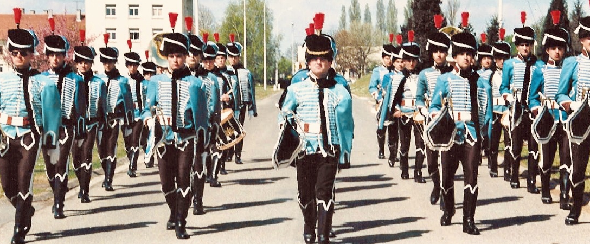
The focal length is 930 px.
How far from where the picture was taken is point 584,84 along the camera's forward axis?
917 cm

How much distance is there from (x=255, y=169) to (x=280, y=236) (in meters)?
6.92

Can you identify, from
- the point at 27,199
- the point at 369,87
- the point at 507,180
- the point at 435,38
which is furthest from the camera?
the point at 369,87

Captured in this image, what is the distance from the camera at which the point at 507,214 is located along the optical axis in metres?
10.5

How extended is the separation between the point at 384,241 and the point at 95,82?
4.77 meters

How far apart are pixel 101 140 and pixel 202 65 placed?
1693 millimetres

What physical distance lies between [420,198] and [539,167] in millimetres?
1535

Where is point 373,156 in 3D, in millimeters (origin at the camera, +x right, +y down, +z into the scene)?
(1520, 679, 18096)

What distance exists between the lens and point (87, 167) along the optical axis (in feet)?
38.3

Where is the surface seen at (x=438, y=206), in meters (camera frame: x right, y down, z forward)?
(1.73, 1.01, 11.21)

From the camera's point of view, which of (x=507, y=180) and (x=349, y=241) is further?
(x=507, y=180)

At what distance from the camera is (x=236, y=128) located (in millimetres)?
12772

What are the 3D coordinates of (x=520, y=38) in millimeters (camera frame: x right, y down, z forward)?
(2997, -1107, 12396)

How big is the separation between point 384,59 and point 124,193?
5582mm

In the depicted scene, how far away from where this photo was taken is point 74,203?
38.5ft

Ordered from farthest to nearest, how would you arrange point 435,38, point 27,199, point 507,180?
point 507,180
point 435,38
point 27,199

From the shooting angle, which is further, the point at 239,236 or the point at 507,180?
the point at 507,180

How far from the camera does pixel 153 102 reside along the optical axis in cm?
921

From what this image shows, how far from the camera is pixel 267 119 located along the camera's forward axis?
33.7 meters

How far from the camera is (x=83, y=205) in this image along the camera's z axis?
1153 cm

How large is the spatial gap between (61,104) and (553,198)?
243 inches

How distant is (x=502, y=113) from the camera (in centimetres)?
1403

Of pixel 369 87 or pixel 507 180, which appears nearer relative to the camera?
pixel 507 180
